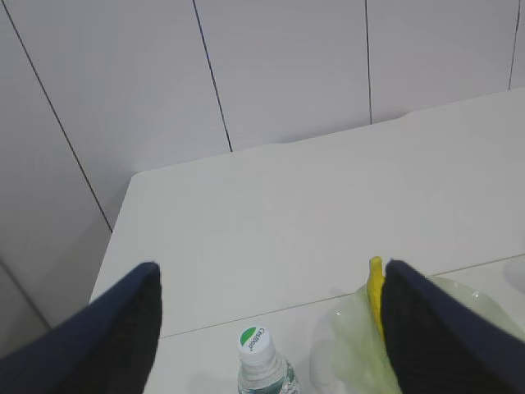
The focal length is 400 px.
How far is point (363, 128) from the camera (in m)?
1.105
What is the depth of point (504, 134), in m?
0.949
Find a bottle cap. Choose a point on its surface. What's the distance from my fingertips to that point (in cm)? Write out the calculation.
Where the fingertips would meet: at (270, 290), depth ~ 12.0 cm
Bottle cap: at (256, 346), depth ~ 35.6 cm
Forward = object depth - fingertip depth = 35.6 - 12.0 = 23.6 cm
Right of the fingertips ~ -0.8 cm
Down from the fingertips ~ 11.1 cm
Distance = sqrt(forward**2 + right**2 + down**2) = sqrt(23.6**2 + (-0.8)**2 + 11.1**2) = 26.1 cm
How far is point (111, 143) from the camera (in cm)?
106.2
